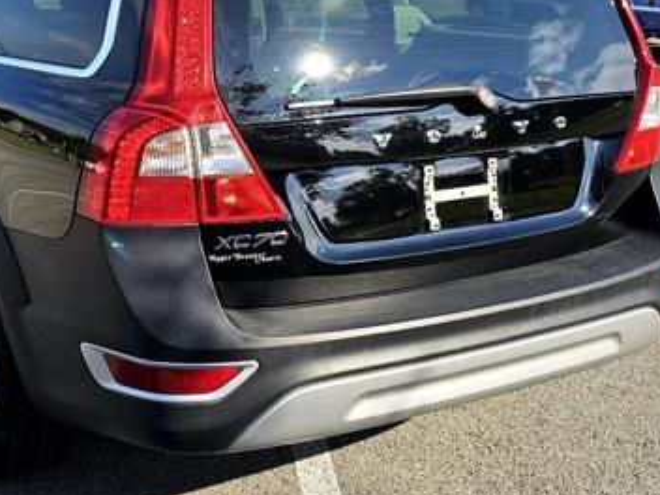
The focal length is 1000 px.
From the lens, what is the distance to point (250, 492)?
3.13 m

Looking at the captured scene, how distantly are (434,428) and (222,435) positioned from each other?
4.35ft

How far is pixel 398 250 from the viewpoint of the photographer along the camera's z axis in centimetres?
264

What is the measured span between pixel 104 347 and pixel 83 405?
216 mm

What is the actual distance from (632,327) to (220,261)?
1326mm

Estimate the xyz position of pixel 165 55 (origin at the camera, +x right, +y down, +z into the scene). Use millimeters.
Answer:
(-389, -457, 2344)

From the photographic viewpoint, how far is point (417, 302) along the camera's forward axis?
263 cm

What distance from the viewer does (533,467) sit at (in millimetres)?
3345

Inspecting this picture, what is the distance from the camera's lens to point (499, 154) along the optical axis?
2801 millimetres

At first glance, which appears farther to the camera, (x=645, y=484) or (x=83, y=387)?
(x=645, y=484)

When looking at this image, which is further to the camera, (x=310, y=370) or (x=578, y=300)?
(x=578, y=300)

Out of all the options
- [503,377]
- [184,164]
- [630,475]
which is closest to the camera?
[184,164]

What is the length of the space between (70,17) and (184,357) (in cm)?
103

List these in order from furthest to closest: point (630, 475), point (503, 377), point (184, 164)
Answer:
point (630, 475), point (503, 377), point (184, 164)

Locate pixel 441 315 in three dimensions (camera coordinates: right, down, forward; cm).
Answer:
(28, 17, 262)

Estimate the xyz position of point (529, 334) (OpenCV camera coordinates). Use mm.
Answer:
(530, 230, 2783)

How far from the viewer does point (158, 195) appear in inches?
91.7

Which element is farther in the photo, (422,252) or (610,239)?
(610,239)

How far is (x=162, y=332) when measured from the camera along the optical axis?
2.31 meters

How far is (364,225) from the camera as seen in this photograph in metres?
2.59

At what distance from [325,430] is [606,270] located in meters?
1.02

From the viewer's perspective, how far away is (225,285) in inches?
95.2

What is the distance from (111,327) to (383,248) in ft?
2.38
